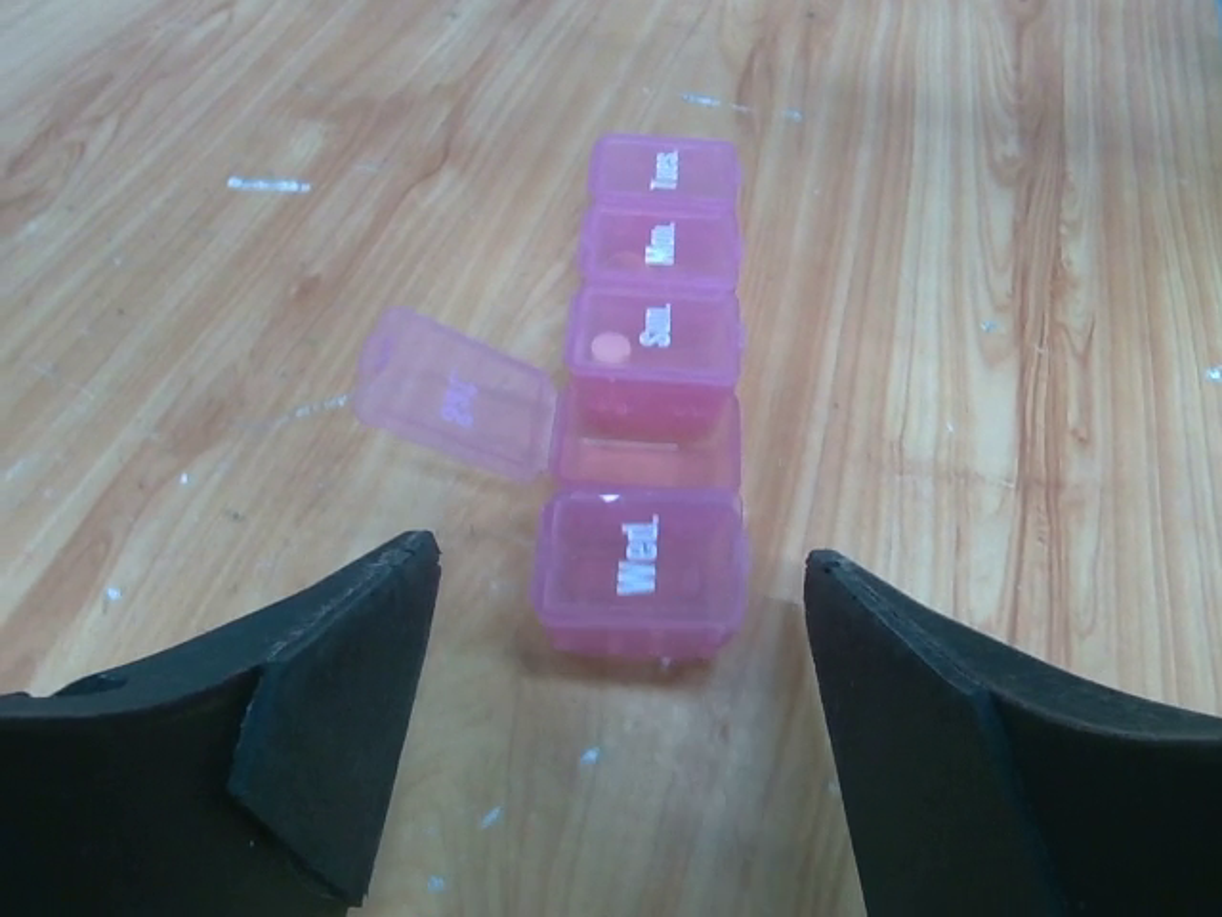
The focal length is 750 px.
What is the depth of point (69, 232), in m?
0.21
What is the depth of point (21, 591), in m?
0.16
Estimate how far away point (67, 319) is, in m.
0.20
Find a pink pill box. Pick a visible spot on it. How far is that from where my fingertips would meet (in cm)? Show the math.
Where the fingertips would meet: pixel (619, 558), depth: about 14.9 cm
Pink pill box: pixel (669, 172), depth: about 19.8 cm
Ahead = object depth - fingertip depth = 19.8 - 14.9 = 4.9 cm
Right of the fingertips: about 1.3 cm
Down from the fingertips: about -9.6 cm
Straight-line distance = sqrt(ahead^2 + right^2 + down^2) = sqrt(4.9^2 + 1.3^2 + (-9.6)^2) = 10.9 cm
